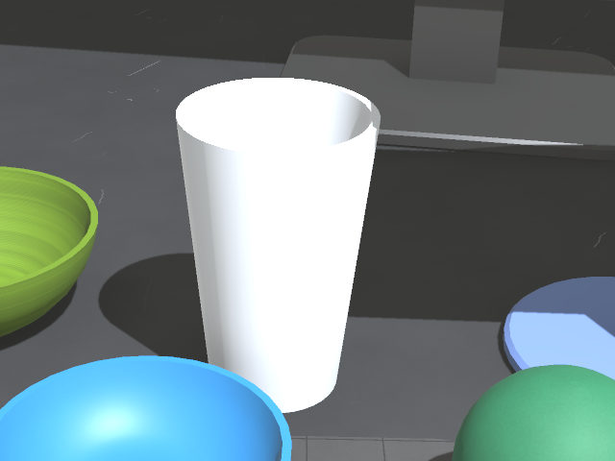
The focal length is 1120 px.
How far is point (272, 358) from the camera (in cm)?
40.6
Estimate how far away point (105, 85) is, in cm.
71.9
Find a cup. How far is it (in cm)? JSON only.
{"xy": [277, 225], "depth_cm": 37.4}
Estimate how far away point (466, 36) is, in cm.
70.2
